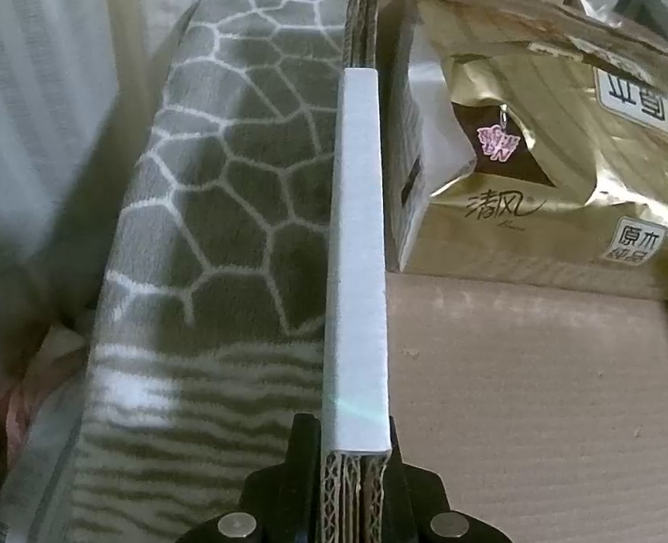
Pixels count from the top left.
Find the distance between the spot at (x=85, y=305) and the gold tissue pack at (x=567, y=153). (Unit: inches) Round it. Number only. 18
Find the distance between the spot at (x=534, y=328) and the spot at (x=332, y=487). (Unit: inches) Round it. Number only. 4
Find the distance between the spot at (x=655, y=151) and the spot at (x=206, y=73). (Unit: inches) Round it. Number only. 7
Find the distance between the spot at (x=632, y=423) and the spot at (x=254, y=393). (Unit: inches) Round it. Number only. 5
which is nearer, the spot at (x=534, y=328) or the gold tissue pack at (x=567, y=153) gold tissue pack at (x=567, y=153)
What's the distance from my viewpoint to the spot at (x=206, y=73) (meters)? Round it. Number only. 0.20
